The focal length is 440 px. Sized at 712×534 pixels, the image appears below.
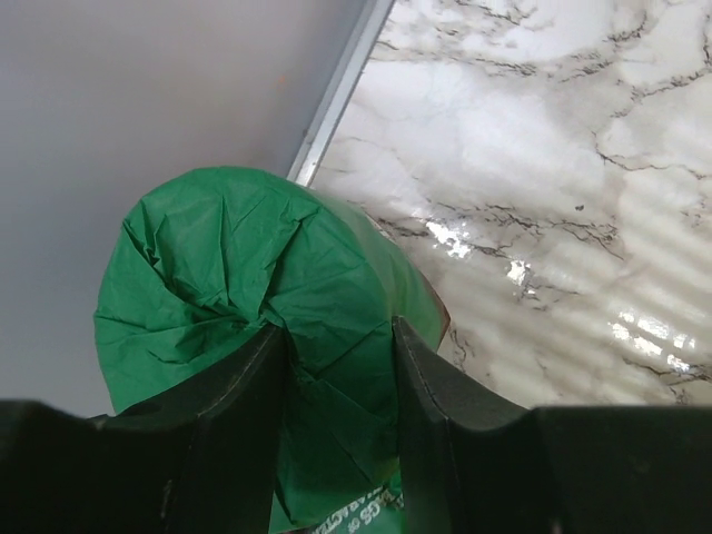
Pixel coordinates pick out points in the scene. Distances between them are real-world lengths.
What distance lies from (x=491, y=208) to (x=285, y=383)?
156mm

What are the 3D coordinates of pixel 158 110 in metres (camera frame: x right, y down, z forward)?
(-0.085, -0.068, 0.182)

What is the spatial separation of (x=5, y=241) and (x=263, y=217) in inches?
3.89

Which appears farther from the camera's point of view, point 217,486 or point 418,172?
point 418,172

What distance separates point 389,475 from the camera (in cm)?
13.4

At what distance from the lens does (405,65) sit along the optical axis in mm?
243

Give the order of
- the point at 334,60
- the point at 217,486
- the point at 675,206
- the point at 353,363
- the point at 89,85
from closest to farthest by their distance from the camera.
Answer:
the point at 217,486 < the point at 353,363 < the point at 89,85 < the point at 675,206 < the point at 334,60

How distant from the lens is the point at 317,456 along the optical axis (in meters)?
0.129

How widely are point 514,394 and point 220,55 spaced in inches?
9.02

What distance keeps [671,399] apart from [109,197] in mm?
284

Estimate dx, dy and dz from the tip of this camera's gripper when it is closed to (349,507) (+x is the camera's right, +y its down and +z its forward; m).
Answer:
(0.002, 0.095, 0.060)

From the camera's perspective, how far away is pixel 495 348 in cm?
24.2

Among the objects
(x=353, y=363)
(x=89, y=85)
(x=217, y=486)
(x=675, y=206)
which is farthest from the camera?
(x=675, y=206)

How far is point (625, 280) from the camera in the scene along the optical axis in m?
0.222

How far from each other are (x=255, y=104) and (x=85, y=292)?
0.128 metres

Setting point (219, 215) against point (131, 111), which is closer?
point (219, 215)

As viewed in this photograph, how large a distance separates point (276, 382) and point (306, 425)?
0.018 m

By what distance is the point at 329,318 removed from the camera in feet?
0.412

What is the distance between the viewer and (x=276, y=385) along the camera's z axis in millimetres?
120

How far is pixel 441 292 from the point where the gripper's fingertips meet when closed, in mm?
112

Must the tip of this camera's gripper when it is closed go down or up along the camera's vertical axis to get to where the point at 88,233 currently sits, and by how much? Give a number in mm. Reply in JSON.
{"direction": "up", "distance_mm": 35}

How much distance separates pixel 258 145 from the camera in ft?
0.845

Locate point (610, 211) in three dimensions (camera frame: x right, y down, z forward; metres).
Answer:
(0.129, -0.031, 0.221)

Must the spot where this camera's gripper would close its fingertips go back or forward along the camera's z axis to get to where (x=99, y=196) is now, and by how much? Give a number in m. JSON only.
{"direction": "forward", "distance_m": 0.027}

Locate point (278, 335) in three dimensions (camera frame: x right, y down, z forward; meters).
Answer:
(-0.023, 0.018, 0.125)

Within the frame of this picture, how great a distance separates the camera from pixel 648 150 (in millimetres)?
215

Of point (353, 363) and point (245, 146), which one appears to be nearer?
point (353, 363)
